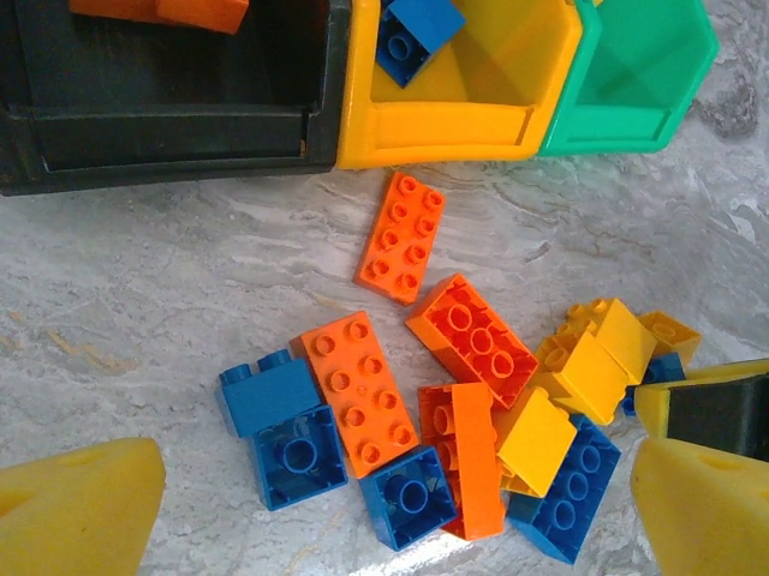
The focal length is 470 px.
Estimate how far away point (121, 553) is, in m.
0.082
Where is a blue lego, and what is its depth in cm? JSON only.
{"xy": [556, 521], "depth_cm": 22.7}
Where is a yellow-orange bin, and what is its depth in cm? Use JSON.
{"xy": [487, 90], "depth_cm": 27.2}
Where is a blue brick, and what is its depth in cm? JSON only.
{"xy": [415, 27], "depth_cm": 23.7}
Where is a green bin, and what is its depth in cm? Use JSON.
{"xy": [644, 57], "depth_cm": 31.0}
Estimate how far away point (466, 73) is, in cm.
28.4
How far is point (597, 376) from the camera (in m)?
0.242
